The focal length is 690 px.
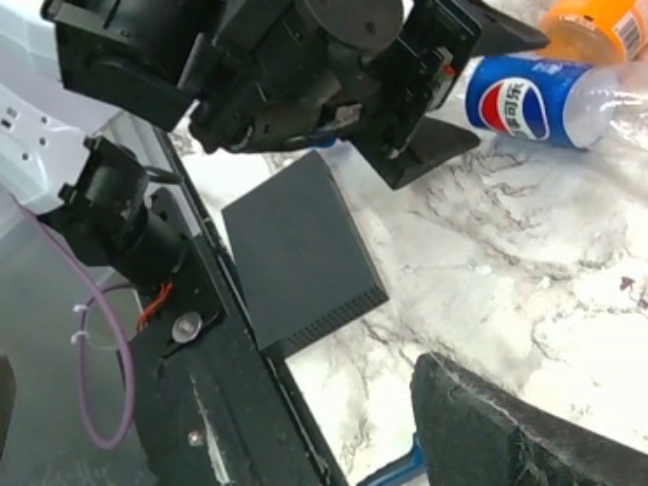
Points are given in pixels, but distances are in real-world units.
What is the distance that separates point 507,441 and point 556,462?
0.040ft

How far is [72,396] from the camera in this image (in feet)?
1.991

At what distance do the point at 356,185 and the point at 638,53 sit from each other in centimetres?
21.7

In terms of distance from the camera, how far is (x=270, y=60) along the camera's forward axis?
1.098 ft

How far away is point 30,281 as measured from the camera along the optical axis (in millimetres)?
741

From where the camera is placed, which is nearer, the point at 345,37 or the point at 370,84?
the point at 345,37

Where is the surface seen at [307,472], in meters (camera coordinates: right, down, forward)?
(-0.012, 0.156, 0.456)

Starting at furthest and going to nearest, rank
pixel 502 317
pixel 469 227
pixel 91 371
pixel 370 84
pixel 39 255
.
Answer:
1. pixel 39 255
2. pixel 91 371
3. pixel 469 227
4. pixel 502 317
5. pixel 370 84

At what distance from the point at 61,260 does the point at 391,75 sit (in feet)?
1.540

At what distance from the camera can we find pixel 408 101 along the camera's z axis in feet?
1.385

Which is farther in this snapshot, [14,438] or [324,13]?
[14,438]

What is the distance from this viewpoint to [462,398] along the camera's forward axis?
119mm

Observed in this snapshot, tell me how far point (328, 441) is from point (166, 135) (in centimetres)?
43.5

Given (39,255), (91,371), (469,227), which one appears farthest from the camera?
(39,255)

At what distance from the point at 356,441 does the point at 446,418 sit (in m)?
0.340

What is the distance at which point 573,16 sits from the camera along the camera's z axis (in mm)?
473

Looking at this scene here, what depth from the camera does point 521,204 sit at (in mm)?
491

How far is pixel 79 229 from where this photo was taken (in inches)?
20.60

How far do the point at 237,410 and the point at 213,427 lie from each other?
0.023 meters

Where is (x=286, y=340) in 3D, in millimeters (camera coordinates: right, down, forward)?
(-28, 72, 501)

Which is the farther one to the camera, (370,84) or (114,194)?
(114,194)

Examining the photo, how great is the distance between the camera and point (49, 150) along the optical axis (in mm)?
500

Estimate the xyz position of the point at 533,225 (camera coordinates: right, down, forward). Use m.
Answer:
(0.139, -0.011, 0.478)
